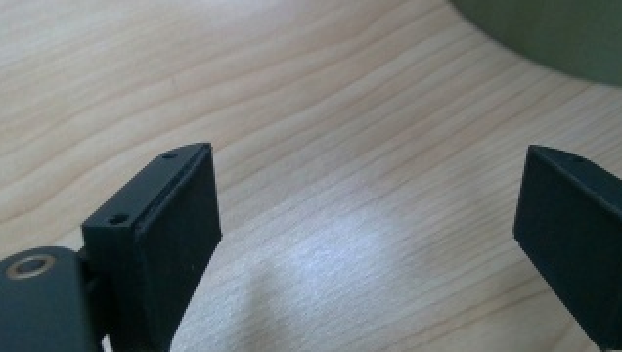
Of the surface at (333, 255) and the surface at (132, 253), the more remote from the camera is the surface at (333, 255).
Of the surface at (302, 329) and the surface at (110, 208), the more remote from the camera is the surface at (302, 329).
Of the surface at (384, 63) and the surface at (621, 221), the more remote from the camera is the surface at (384, 63).
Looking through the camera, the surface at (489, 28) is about 165 millimetres away.
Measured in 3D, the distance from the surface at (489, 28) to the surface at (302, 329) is 134 millimetres.
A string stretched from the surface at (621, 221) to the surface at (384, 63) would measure 113 millimetres.
